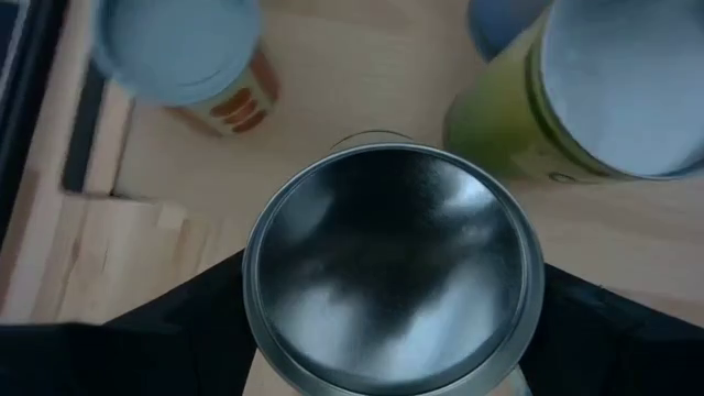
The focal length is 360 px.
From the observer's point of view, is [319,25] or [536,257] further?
[319,25]

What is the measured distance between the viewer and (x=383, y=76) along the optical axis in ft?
0.66

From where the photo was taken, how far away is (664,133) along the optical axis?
10.5 cm

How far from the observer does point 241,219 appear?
0.20 meters

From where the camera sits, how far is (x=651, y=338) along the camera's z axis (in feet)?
0.18

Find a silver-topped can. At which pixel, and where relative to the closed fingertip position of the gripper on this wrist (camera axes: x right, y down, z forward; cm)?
(392, 270), offset (-0.2, -0.3, -2.8)

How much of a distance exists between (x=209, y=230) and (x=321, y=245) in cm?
28.9

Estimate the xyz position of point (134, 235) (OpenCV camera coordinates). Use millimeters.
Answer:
(-208, 33, 335)

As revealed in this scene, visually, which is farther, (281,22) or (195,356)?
(281,22)

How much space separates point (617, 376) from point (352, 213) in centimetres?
5.7

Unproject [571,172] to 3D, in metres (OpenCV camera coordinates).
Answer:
(0.074, -0.010, 0.121)

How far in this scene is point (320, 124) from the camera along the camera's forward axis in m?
0.20

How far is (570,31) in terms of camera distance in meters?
0.10

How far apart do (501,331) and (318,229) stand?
0.151ft

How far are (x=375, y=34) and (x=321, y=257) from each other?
0.16 metres

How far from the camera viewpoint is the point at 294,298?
0.08 meters

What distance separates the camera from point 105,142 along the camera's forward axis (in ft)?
0.56

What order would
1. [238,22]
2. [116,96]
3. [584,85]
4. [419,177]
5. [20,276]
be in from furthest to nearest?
[20,276]
[116,96]
[238,22]
[584,85]
[419,177]
